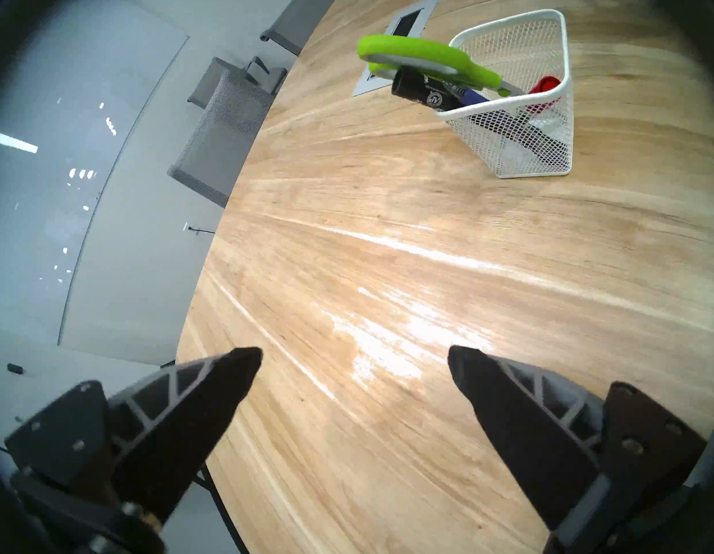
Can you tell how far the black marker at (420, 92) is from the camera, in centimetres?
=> 17.1 cm
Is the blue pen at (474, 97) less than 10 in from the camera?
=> Yes
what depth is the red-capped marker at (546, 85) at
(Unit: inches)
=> 5.7 in
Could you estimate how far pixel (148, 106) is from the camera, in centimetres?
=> 181.2 cm
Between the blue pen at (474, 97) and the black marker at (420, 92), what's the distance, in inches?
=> 1.5 in
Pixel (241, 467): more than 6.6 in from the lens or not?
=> Yes
